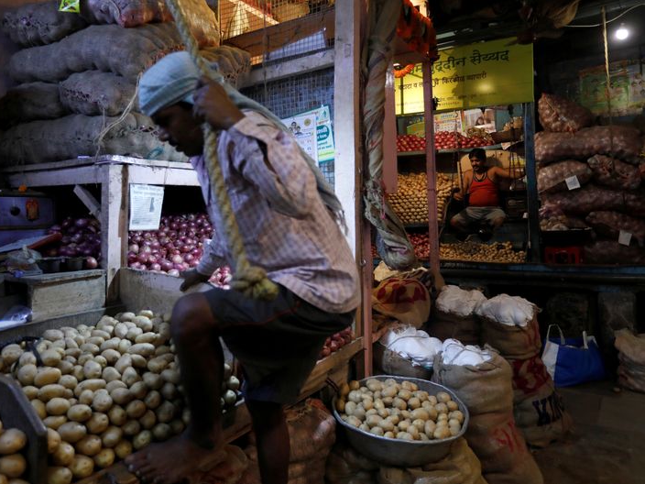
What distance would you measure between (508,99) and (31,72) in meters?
5.64

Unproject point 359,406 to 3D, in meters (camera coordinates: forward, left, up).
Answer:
(2.99, -0.25, -1.10)

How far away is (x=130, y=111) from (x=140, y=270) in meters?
1.50

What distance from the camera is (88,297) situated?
321 cm

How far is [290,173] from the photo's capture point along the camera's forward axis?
151 cm

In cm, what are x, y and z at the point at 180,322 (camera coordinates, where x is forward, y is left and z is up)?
(163, 52, -29)

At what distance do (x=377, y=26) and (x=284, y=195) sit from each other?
2.54 meters

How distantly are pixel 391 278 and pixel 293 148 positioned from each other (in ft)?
11.4

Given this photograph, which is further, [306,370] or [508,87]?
[508,87]

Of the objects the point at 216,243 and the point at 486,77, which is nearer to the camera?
the point at 216,243

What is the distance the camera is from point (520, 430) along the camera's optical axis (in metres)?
3.76

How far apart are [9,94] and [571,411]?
6439 mm

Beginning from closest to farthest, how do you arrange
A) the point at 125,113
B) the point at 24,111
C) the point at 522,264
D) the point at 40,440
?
the point at 40,440, the point at 125,113, the point at 24,111, the point at 522,264

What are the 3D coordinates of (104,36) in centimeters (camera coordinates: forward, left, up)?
(400, 194, 184)

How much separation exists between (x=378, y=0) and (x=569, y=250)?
430cm

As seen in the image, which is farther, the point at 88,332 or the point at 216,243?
the point at 88,332

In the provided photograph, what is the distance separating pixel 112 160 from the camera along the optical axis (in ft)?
11.0

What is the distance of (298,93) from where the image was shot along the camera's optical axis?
3711mm

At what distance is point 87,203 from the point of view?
3482 mm

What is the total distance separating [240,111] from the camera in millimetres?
1530

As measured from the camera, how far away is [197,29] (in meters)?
4.28

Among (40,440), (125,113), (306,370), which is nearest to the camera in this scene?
(40,440)

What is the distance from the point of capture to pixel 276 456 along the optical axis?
204 cm
